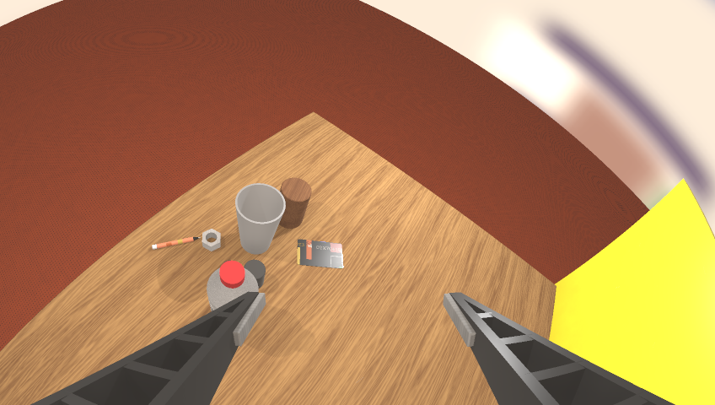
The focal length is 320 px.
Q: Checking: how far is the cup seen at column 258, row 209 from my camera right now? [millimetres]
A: 534 millimetres
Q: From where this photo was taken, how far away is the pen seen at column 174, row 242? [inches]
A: 19.2 inches
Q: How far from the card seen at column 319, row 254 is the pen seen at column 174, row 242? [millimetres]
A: 264 millimetres
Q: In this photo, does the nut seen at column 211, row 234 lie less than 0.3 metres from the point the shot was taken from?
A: no
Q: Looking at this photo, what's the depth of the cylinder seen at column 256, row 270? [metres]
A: 0.476 metres
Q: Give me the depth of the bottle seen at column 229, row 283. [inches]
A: 13.1 inches
